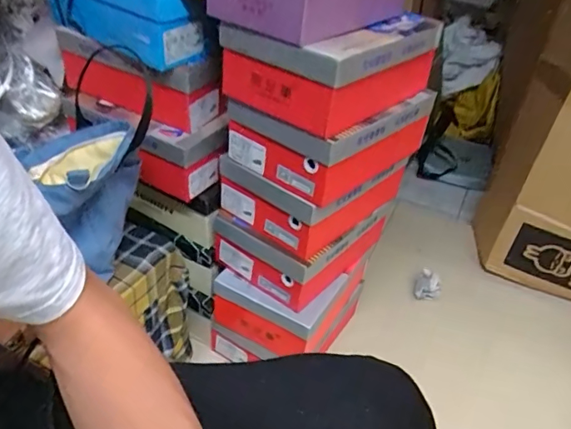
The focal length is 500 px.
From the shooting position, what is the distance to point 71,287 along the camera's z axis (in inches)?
12.70

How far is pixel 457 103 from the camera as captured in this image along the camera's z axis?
1742mm

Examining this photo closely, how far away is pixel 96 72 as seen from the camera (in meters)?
0.913

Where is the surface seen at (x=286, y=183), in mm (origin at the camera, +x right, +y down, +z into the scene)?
(2, -48, 772)

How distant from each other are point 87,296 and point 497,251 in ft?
3.784

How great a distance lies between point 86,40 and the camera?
89.5cm

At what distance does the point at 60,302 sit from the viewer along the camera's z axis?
318mm

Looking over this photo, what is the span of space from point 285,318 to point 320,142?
34.1 centimetres

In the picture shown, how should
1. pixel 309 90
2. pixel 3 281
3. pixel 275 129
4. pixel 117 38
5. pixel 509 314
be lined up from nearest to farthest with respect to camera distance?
pixel 3 281
pixel 309 90
pixel 275 129
pixel 117 38
pixel 509 314

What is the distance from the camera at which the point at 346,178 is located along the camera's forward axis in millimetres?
757

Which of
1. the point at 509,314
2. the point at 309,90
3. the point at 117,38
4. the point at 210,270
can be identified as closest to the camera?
the point at 309,90

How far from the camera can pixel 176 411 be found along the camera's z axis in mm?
307

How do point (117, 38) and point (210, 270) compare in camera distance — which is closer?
point (117, 38)

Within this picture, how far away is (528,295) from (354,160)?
79.2 centimetres

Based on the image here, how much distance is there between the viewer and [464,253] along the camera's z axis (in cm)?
133.7

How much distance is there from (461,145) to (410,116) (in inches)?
38.20

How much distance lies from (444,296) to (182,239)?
2.410 ft

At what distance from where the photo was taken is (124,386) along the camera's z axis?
0.312 m

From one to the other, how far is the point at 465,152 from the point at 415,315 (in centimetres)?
61.3

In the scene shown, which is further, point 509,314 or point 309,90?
point 509,314

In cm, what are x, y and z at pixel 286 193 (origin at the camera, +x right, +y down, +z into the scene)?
(0.2, -3.2, 78.2)

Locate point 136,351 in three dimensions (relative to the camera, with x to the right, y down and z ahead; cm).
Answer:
(-9.9, 9.0, 32.3)

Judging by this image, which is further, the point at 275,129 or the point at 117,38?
the point at 117,38
